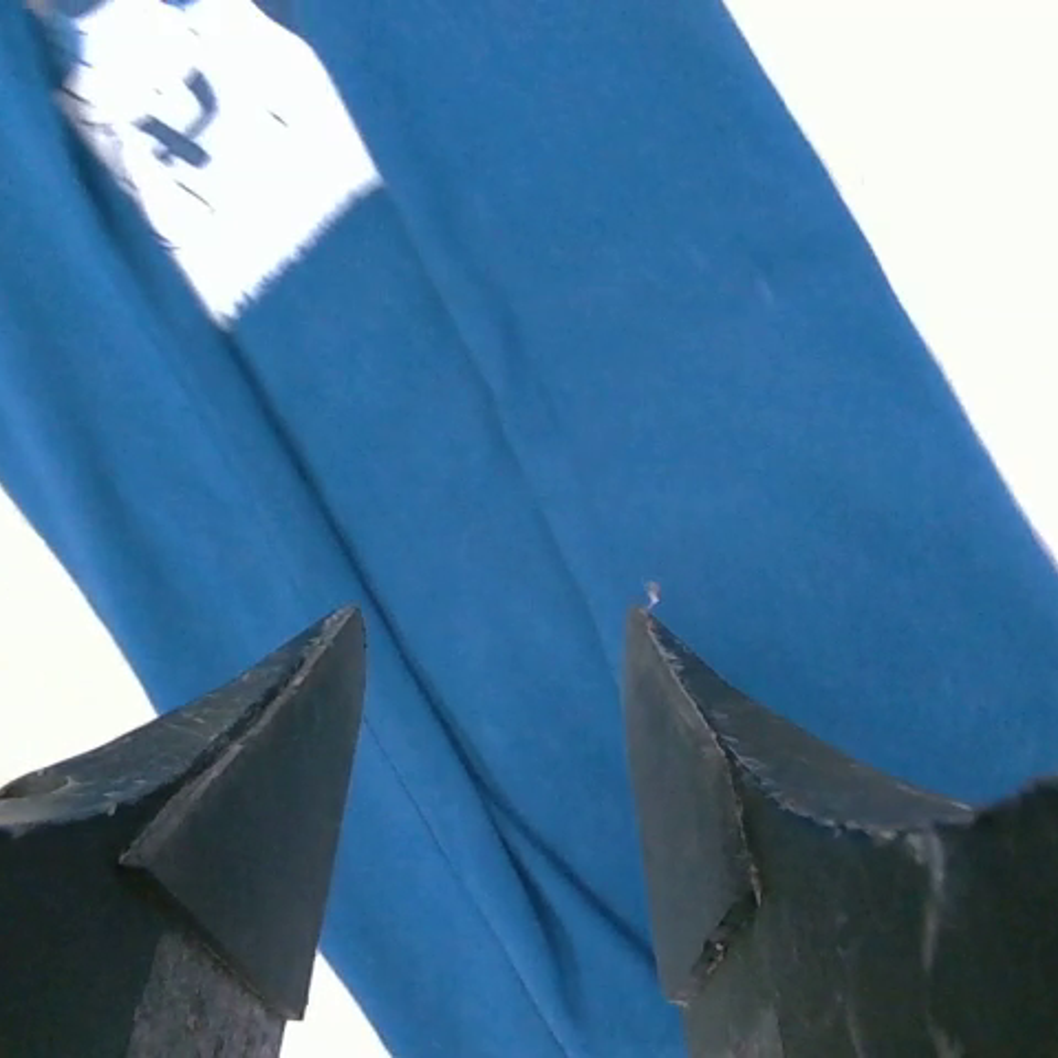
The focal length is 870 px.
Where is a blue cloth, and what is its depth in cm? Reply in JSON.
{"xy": [602, 358], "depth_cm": 22.9}
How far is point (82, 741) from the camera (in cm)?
27.4
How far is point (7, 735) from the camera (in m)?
0.276
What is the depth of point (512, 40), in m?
0.218
